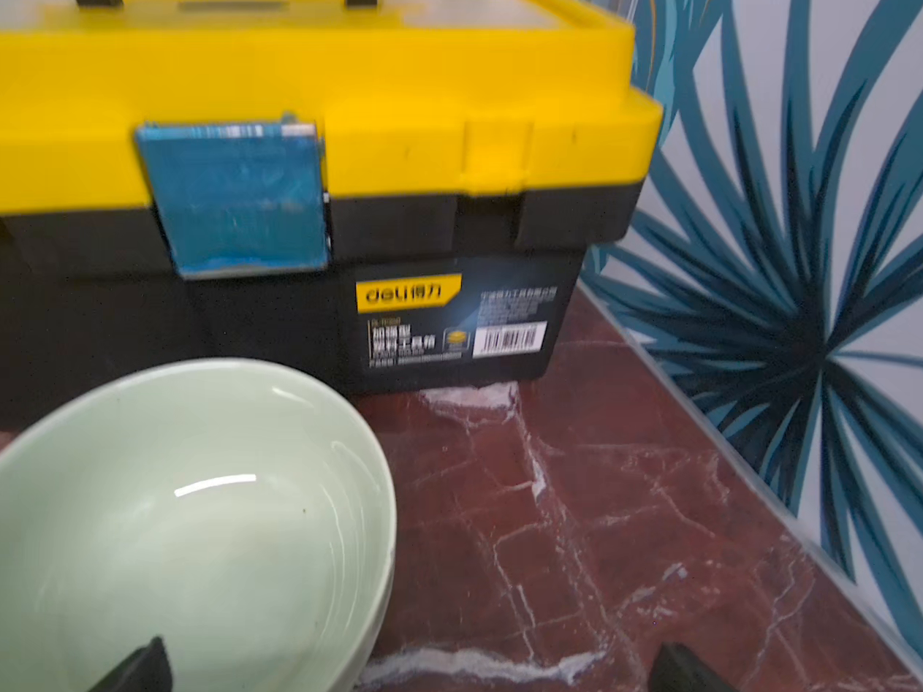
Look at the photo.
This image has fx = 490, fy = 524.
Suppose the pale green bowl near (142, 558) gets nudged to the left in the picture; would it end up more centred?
no
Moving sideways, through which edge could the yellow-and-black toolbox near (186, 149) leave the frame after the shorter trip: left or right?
left
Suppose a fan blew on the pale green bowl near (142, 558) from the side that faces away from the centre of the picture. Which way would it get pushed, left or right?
right
